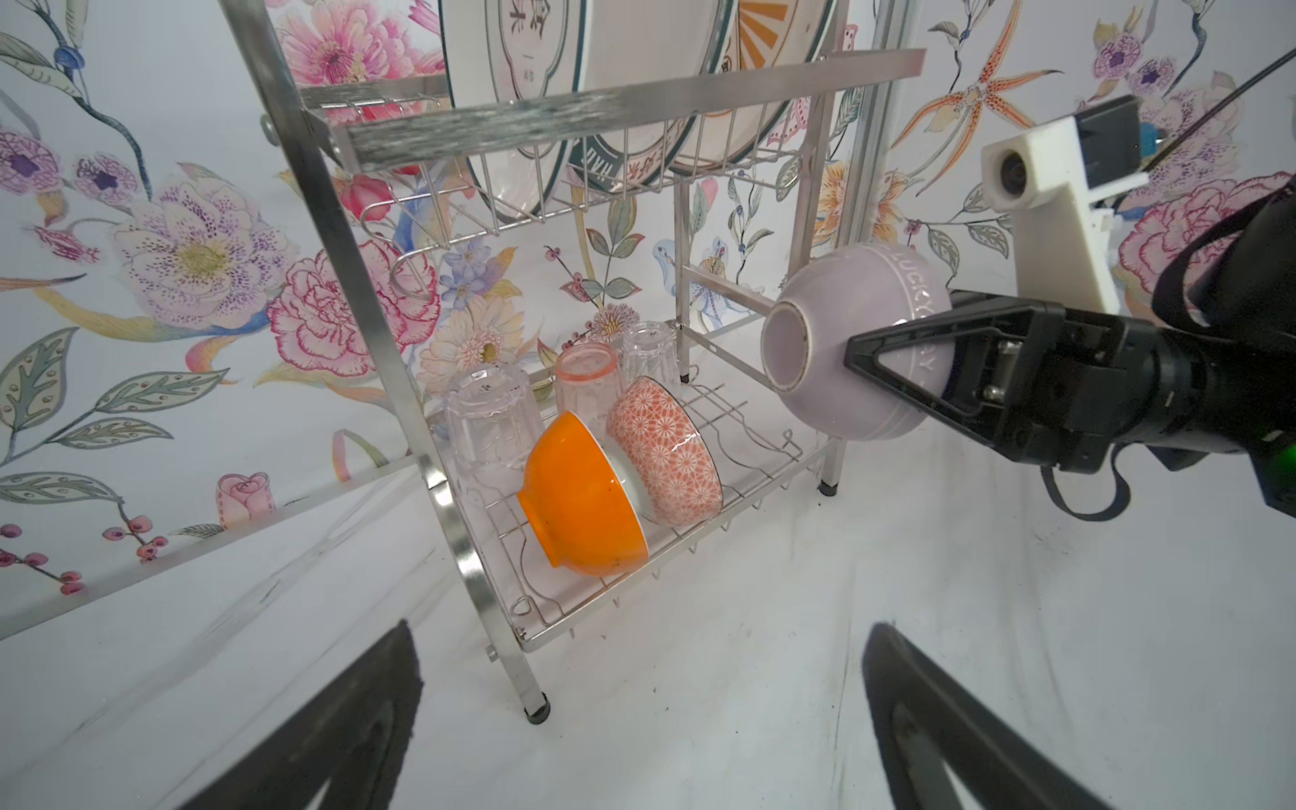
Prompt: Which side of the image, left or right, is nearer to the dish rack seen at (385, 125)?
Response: left

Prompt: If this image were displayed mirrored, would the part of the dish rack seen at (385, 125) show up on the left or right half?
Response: right

